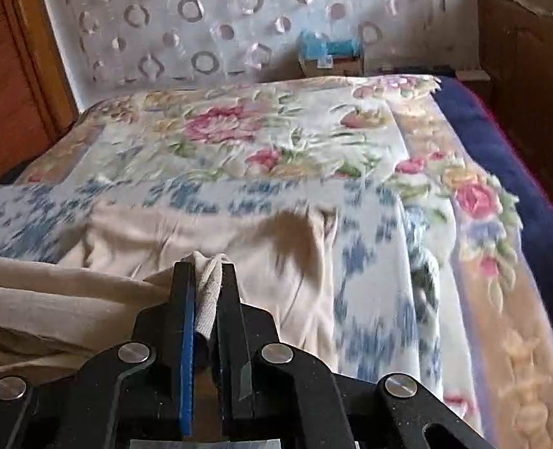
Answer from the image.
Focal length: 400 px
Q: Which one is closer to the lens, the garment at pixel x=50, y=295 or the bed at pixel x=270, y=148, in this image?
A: garment
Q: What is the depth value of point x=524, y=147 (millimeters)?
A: 1485
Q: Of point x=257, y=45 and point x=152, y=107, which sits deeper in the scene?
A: point x=257, y=45
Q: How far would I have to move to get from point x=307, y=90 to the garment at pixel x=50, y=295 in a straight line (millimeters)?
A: 1326
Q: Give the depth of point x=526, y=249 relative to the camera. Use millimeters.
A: 679
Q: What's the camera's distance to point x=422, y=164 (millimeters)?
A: 928
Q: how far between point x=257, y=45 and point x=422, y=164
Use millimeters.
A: 1357
